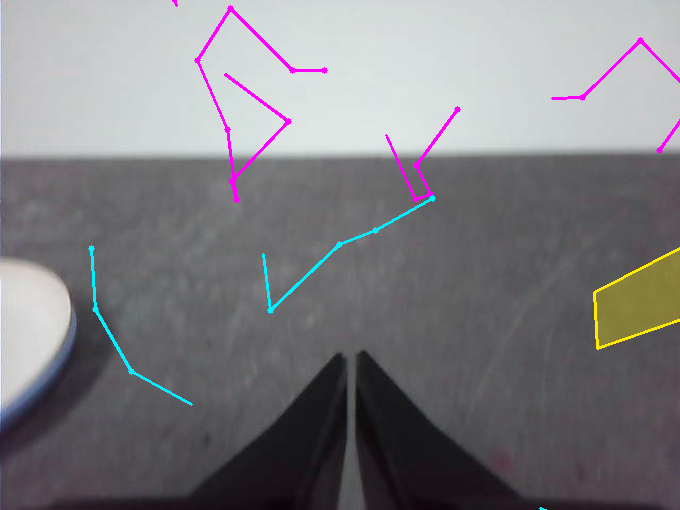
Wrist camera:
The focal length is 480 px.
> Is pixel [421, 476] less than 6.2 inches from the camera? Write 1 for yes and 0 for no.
1
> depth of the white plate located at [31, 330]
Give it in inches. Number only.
13.3
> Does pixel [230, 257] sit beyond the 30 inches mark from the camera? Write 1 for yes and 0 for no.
0
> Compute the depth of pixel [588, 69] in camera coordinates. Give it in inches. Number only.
24.4
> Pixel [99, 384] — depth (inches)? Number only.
12.2
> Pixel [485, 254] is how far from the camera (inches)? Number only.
17.1
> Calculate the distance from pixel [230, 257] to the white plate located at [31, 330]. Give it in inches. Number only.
6.5
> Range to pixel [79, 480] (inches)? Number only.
9.8
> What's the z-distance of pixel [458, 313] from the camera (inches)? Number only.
14.2
